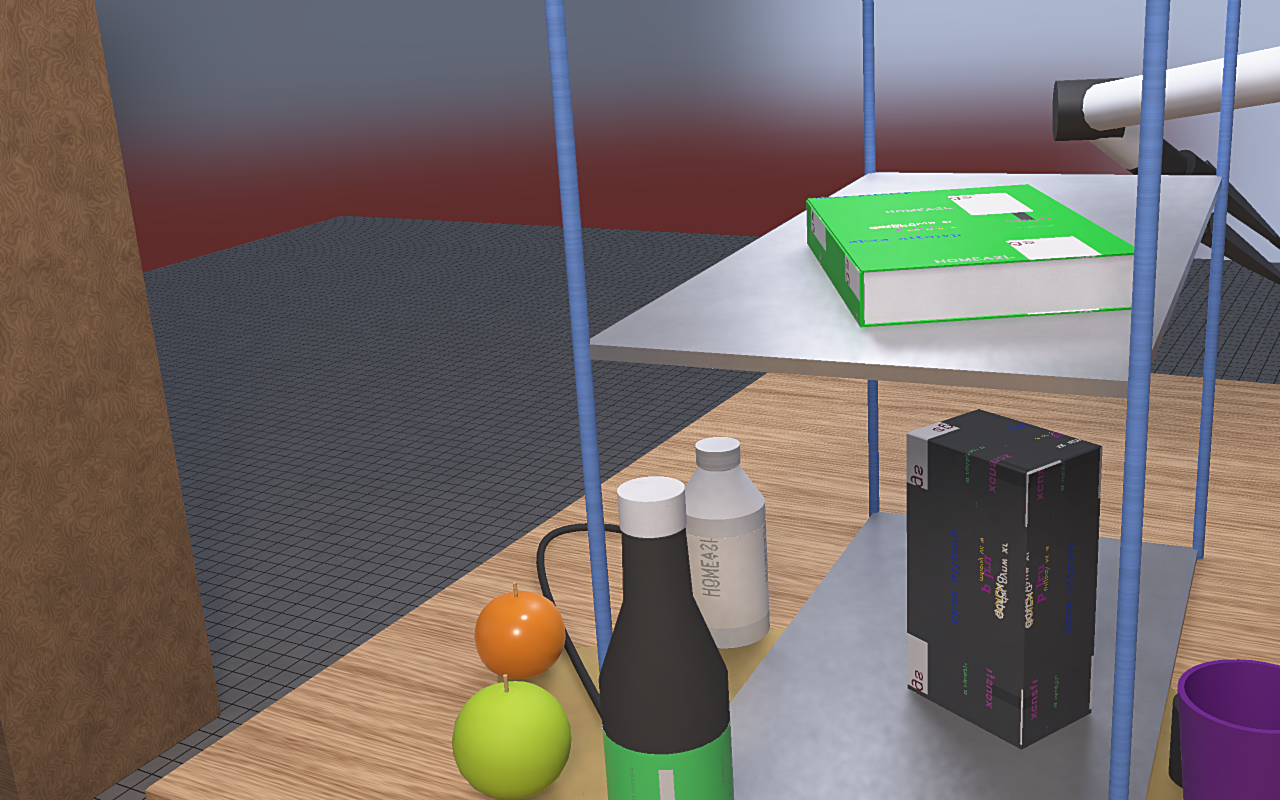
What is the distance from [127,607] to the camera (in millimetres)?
2148

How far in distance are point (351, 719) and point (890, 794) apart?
1.146 feet

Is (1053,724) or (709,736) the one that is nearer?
(709,736)

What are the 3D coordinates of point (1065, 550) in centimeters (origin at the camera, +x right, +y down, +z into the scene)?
(23.8, 8.4, 78.3)

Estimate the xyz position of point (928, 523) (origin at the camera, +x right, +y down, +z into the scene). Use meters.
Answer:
(0.170, 0.073, 0.823)

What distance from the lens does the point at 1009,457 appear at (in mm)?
772

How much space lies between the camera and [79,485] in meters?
2.05

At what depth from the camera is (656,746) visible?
0.62 m

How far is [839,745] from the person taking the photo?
0.82 meters

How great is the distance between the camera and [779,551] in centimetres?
110.3

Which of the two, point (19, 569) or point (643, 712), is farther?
point (19, 569)

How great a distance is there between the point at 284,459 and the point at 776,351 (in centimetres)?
308.4

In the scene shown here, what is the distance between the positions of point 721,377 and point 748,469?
8.857 feet

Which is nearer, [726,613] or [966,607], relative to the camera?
[966,607]

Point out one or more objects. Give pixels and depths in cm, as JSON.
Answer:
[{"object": "box", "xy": [1002, 572], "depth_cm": 78.2}]

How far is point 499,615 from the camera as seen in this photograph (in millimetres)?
910

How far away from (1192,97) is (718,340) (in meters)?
0.69

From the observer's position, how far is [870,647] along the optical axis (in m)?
0.93
